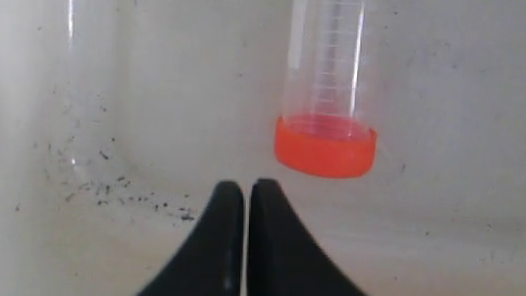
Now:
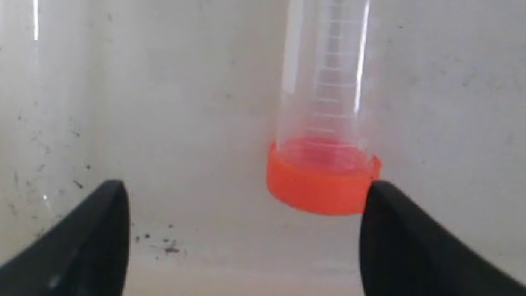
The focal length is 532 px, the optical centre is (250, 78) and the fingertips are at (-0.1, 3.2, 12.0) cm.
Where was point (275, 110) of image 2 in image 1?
[281, 84]
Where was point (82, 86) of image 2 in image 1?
[110, 65]
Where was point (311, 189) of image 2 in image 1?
[312, 150]
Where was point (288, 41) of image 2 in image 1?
[293, 22]
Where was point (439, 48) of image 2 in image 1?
[431, 31]
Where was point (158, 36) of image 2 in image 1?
[178, 20]
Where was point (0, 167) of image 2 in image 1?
[36, 137]
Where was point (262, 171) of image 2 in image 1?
[270, 140]
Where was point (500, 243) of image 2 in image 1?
[488, 214]
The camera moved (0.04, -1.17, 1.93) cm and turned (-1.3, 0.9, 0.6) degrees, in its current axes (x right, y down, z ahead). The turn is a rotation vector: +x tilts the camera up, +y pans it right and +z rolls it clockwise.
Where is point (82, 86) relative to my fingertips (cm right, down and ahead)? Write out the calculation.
In image 1: (110, 65)
Lens distortion: small
Without the rotation = (110, 65) rotated by (1.3, -0.9, -0.6) degrees = (101, 54)
Disparity in y = 54 − 86 = -32 px
Pixels from centre = 54 − 78 = -24 px
Depth = (focal length × move down − pixels from centre × move ahead) / disparity = (532 × (-1.17) − (-24) × 1.93) / (-32) = (-622.44 − (-46.32)) / (-32) = -576.12 / (-32) = 18.0 cm
Right of the camera = (x − centre x) × depth / focal length = (82 − 250) × 18.0 / 532 = -5.7 cm
Down from the camera = (y − centre y) × depth / focal length = (86 − 78) × 18.0 / 532 = 0.3 cm
From the fingertips = (right, down, depth) − fingertips = (-5.7, 0.3, 18.0) − (-0.1, 3.2, 12.0) = (-5.6, -2.9, 6.0) cm
Would the fingertips close on that exact spot? no
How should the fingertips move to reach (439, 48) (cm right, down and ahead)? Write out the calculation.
In image 1: (431, 31)
Lens distortion: small
Without the rotation = (431, 31) rotated by (1.3, -0.9, -0.6) degrees = (422, 17)
Disparity in y = 17 − 48 = -31 px
Pixels from centre = 17 − 78 = -61 px
Depth = (focal length × move down − pixels from centre × move ahead) / disparity = (532 × (-1.17) − (-61) × 1.93) / (-31) = (-622.44 − (-117.73)) / (-31) = -504.71 / (-31) = 16.3 cm
Right of the camera = (x − centre x) × depth / focal length = (439 − 250) × 16.3 / 532 = 5.8 cm
Down from the camera = (y − centre y) × depth / focal length = (48 − 78) × 16.3 / 532 = -0.9 cm
From the fingertips = (right, down, depth) − fingertips = (5.8, -0.9, 16.3) − (-0.1, 3.2, 12.0) = (5.9, -4.1, 4.3) cm
Would the fingertips close on that exact spot? no
